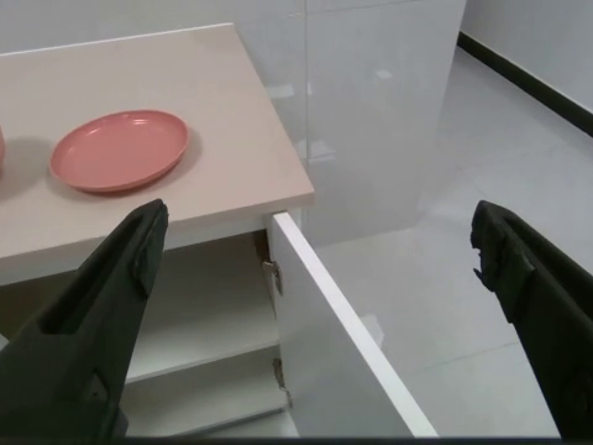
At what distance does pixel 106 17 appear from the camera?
781 millimetres

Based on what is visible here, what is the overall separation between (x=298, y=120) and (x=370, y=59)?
9.35 inches

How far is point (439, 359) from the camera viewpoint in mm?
1073

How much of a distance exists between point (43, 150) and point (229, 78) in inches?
11.44

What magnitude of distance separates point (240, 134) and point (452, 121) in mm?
1482

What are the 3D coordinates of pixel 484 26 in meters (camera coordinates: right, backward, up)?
(0.961, -2.047, 1.003)

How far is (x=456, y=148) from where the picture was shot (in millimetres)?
1640

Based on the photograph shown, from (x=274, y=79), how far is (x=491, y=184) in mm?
960

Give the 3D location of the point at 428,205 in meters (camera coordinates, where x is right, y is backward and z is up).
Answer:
(0.468, -1.444, 0.059)

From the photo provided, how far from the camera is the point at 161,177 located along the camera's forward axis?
1.560 ft

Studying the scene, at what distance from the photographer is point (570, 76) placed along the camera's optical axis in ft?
5.51

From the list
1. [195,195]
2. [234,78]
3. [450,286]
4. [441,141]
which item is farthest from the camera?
[441,141]

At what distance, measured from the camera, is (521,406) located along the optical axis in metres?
0.99

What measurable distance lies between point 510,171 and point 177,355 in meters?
1.41

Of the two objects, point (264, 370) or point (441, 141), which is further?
point (441, 141)

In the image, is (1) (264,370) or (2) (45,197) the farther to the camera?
(1) (264,370)

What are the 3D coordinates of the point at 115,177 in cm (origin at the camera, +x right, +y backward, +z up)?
(-21.8, -47.9, 5.4)

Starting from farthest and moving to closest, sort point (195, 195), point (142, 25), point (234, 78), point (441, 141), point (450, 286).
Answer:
1. point (441, 141)
2. point (450, 286)
3. point (142, 25)
4. point (234, 78)
5. point (195, 195)

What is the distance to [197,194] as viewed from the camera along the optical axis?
0.45 m

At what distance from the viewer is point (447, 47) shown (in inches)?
40.91

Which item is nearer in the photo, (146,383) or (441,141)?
(146,383)

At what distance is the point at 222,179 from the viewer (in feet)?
1.53

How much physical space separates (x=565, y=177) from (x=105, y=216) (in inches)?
64.40
